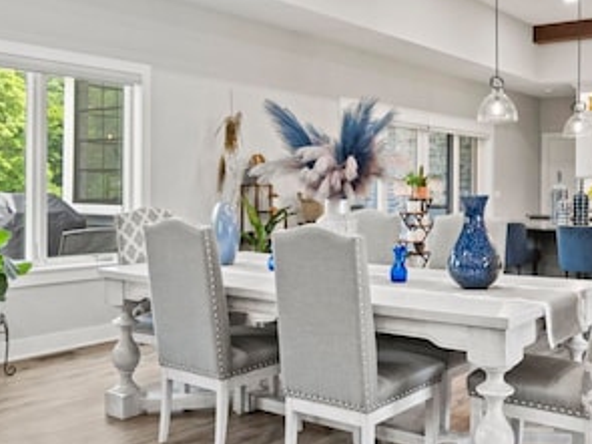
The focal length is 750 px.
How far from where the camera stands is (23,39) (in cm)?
500

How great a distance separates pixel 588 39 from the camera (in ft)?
28.7

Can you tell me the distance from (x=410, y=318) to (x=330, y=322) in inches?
11.1

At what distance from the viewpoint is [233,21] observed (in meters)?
6.20

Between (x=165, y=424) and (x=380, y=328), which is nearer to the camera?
(x=380, y=328)

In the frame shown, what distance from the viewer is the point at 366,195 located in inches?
133

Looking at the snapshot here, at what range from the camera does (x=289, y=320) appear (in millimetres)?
2802

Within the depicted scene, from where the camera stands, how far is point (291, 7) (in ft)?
18.8

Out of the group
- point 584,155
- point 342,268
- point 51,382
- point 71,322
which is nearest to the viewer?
point 342,268

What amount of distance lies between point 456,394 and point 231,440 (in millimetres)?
1328

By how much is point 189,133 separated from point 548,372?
3932 millimetres

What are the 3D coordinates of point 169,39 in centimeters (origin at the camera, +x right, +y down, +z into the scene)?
(-93, -137, 579)

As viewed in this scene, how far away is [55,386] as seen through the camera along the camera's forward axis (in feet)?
14.8

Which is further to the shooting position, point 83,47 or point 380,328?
point 83,47

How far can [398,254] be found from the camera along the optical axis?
327cm

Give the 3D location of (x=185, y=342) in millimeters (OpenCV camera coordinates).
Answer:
(-444, 496, 3267)

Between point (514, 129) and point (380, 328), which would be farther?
point (514, 129)

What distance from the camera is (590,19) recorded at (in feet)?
27.8

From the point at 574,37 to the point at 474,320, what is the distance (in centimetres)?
732

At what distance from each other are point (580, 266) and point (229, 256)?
232cm

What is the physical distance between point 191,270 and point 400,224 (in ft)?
5.42

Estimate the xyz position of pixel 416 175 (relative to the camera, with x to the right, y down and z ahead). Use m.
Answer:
(1.28, -0.49, 7.86)

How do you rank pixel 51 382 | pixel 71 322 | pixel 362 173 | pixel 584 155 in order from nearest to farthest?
1. pixel 362 173
2. pixel 51 382
3. pixel 71 322
4. pixel 584 155
